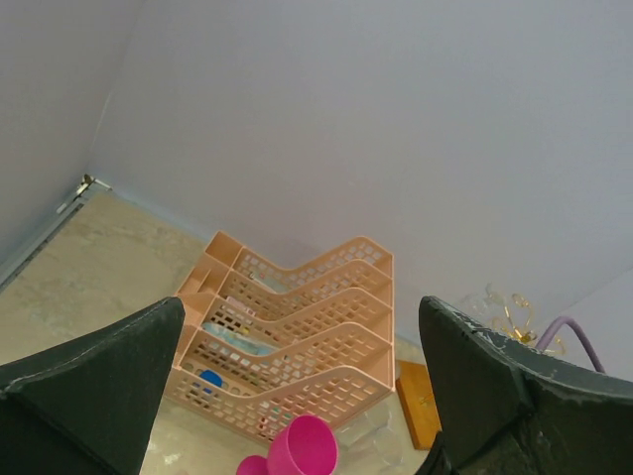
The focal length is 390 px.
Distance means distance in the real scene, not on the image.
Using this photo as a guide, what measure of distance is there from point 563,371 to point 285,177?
2.547ft

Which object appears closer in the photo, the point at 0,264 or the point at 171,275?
the point at 0,264

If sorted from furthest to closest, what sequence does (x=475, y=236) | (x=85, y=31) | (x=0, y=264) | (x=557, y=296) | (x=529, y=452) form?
(x=557, y=296)
(x=475, y=236)
(x=0, y=264)
(x=85, y=31)
(x=529, y=452)

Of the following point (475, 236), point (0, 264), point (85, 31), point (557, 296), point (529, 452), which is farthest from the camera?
point (557, 296)

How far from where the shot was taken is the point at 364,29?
652 mm

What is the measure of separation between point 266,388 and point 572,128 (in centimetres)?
76.7

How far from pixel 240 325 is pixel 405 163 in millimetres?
465

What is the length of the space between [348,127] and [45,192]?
557 mm

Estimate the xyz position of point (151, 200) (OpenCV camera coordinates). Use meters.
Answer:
(-0.373, -0.083, 0.874)

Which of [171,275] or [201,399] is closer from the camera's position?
[201,399]

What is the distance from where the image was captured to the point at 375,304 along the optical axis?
2.151 feet

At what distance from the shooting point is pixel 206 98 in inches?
28.86

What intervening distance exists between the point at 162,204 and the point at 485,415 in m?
0.891

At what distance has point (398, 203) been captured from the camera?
2.817 feet

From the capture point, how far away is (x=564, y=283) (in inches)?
38.63

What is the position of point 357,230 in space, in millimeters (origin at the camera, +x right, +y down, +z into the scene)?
(97, -16, 906)

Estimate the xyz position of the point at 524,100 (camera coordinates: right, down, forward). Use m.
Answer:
(0.389, -0.256, 0.711)

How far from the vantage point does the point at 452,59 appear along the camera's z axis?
2.215 ft

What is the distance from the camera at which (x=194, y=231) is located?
90.4 centimetres

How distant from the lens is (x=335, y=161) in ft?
2.629

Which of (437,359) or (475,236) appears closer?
(437,359)

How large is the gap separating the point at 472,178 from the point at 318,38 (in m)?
0.421

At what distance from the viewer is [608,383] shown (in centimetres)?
6.7
